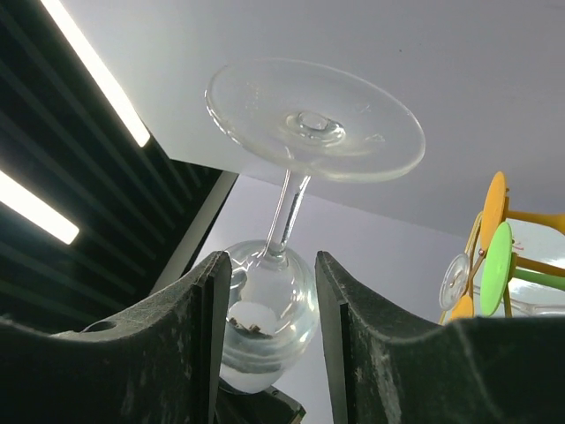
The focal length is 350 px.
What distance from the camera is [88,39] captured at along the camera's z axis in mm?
788

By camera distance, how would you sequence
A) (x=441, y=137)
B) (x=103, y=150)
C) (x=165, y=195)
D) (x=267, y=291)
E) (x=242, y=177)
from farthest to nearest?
(x=165, y=195) > (x=103, y=150) > (x=242, y=177) > (x=441, y=137) > (x=267, y=291)

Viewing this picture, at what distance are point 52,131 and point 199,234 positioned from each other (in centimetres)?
152.7

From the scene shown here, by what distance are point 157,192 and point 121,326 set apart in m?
2.68

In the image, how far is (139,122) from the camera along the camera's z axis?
216.0 cm

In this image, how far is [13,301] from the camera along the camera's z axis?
1851mm

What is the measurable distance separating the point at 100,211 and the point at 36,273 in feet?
1.60

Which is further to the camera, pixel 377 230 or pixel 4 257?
pixel 4 257

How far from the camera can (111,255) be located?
7.819 feet

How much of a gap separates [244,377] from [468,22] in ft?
1.73

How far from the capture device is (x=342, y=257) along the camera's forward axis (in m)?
0.99

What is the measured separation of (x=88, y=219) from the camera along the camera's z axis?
2.10 m

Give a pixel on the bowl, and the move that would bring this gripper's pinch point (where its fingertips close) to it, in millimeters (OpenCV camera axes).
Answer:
(265, 309), offset (-4, 26, 18)

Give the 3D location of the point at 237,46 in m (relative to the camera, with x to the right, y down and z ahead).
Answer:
(-0.091, -0.317, 0.649)

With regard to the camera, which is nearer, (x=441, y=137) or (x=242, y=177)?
(x=441, y=137)

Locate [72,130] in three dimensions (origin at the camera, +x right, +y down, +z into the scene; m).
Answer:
(-1.142, -0.453, 1.840)

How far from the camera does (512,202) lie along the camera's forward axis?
0.76m

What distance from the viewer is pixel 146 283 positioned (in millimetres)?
2865
